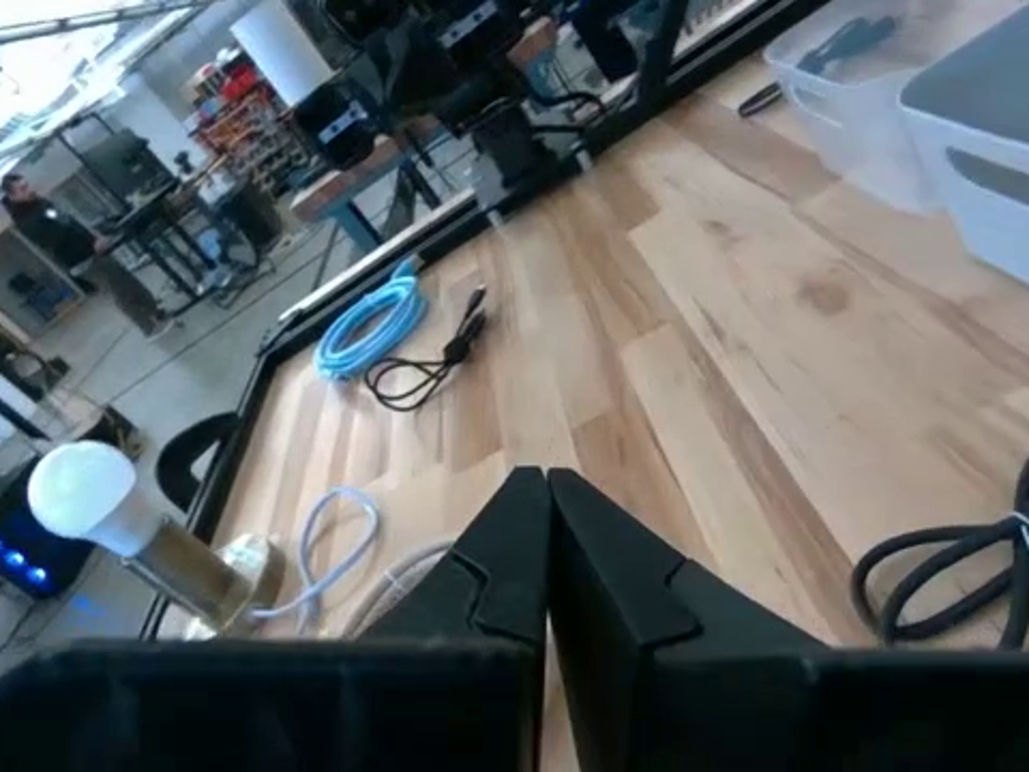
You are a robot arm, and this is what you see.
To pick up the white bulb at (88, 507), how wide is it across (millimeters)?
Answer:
54 mm
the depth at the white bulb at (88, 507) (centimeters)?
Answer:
40.7 cm
